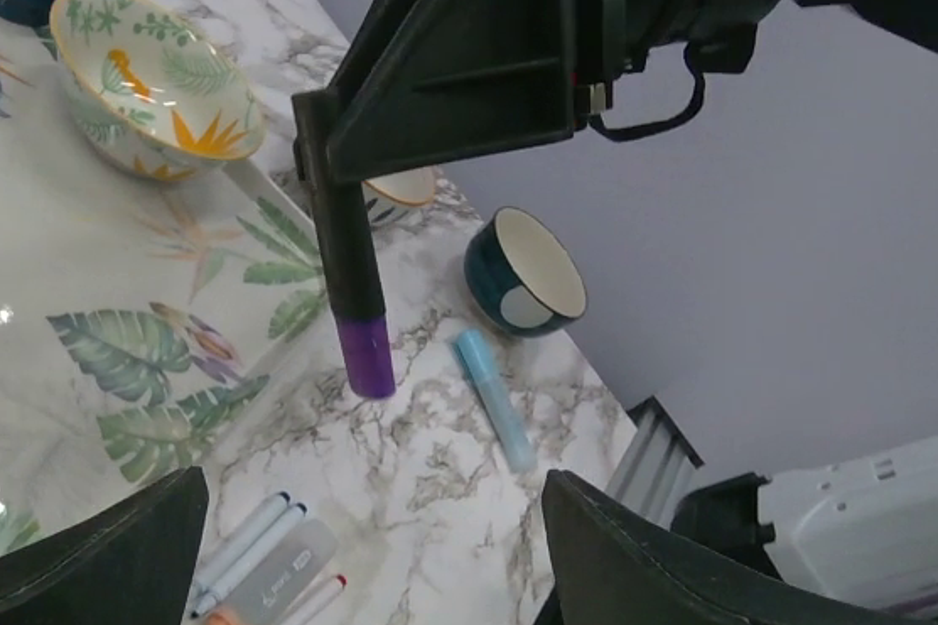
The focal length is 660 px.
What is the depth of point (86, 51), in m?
0.368
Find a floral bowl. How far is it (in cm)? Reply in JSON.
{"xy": [154, 93], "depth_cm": 40.8}
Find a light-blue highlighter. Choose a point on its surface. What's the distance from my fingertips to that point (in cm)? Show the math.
Where the fingertips would meet: pixel (374, 488), depth ≈ 14.9 cm
Light-blue highlighter: pixel (495, 399), depth ≈ 50.8 cm
Ahead = object depth - fingertip depth = 50.8 - 14.9 = 35.9 cm
Right of the fingertips ≈ 7.7 cm
Down from the fingertips ≈ -2.3 cm
Straight-line distance = √(ahead² + right² + down²) = √(35.9² + 7.7² + (-2.3)²) = 36.8 cm
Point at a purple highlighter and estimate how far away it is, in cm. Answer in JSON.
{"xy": [351, 279], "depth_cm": 21.9}
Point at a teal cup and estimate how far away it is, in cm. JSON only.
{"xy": [525, 276], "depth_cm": 52.6}
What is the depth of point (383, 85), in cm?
19.6
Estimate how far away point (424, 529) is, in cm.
41.3
